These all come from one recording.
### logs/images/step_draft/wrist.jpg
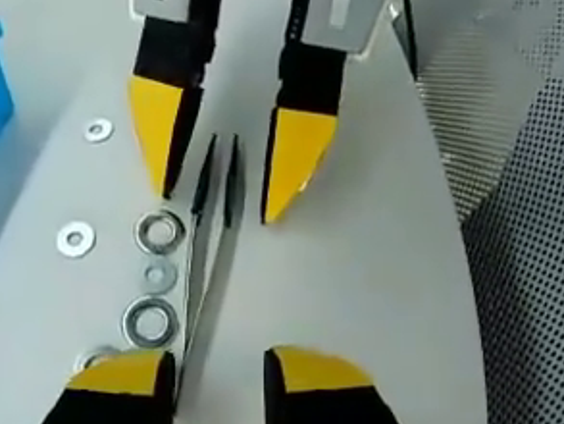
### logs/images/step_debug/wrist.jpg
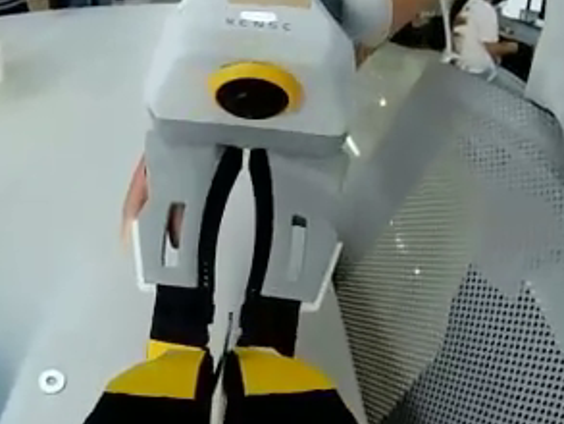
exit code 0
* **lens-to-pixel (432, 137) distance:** 267 mm
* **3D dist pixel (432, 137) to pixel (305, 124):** 164 mm
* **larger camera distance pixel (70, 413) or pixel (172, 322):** pixel (70, 413)
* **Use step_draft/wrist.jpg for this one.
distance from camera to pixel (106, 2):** 250 mm
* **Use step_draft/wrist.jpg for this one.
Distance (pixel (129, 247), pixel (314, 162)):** 75 mm
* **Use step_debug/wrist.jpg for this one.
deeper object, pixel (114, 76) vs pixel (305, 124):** pixel (114, 76)
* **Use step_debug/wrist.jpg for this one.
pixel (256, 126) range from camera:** 141 mm
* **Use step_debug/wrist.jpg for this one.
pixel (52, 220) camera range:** 301 mm
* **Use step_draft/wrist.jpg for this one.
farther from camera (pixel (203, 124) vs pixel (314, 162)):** pixel (203, 124)
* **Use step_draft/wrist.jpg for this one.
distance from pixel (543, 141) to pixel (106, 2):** 299 mm
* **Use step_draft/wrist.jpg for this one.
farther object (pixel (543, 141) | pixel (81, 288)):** pixel (543, 141)
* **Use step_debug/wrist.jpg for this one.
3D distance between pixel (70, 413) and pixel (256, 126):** 175 mm
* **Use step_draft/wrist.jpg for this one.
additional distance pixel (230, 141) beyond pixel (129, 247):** 38 mm
